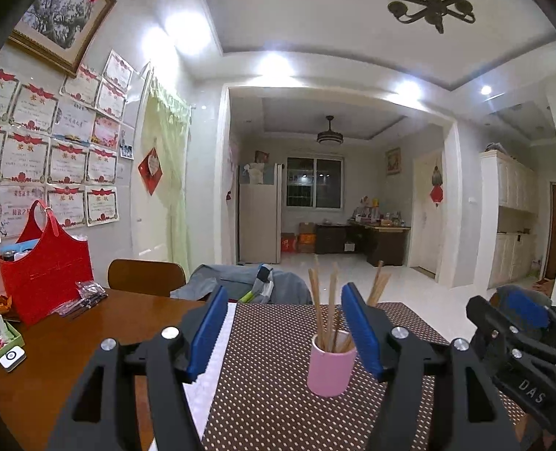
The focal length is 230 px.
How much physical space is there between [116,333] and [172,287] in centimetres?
41.6

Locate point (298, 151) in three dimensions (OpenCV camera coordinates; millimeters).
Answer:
(444, -1630, 4758)

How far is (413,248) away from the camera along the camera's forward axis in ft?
11.34

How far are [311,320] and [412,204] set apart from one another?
370.0cm

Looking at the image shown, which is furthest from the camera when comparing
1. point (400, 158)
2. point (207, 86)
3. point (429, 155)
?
point (400, 158)

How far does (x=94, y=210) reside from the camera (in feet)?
2.83

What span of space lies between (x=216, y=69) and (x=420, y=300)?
11.158 feet

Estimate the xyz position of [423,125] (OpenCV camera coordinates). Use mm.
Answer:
(2405, -1693, 2921)

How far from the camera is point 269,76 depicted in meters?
2.09

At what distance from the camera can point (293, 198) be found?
487.0cm

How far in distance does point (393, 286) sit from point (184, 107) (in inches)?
127.37

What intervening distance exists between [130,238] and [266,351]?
48.53 inches

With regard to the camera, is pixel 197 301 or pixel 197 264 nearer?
pixel 197 301

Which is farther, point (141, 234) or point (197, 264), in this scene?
point (197, 264)

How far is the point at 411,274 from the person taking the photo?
3.10 metres

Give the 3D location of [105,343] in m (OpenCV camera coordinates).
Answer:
(-0.070, 0.047, 0.061)

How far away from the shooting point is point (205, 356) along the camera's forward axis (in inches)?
3.13

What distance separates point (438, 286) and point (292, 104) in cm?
347.4

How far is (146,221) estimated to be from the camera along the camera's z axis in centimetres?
159.3

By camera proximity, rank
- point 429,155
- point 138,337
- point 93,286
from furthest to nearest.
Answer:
point 429,155 > point 93,286 > point 138,337

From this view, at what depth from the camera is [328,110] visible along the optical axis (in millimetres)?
3288

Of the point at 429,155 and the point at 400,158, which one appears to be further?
the point at 400,158

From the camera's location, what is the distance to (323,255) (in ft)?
14.40
